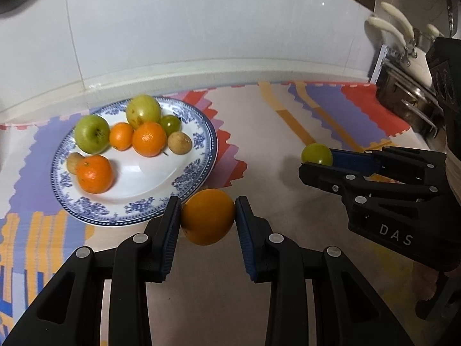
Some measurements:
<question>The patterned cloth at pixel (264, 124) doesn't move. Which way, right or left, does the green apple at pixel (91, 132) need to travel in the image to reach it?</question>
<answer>Right.</answer>
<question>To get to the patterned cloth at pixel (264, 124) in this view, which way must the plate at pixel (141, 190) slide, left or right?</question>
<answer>Right.</answer>
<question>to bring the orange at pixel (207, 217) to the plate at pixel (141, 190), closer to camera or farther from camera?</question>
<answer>Farther.</answer>
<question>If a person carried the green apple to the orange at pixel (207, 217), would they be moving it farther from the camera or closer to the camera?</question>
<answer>Closer.</answer>
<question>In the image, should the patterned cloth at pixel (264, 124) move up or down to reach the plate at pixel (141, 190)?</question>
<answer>Down.</answer>
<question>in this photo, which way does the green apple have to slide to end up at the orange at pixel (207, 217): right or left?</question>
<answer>Right.</answer>
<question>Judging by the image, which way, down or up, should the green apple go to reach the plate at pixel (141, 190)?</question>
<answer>Down.</answer>
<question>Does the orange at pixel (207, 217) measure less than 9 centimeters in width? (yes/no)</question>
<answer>Yes.</answer>
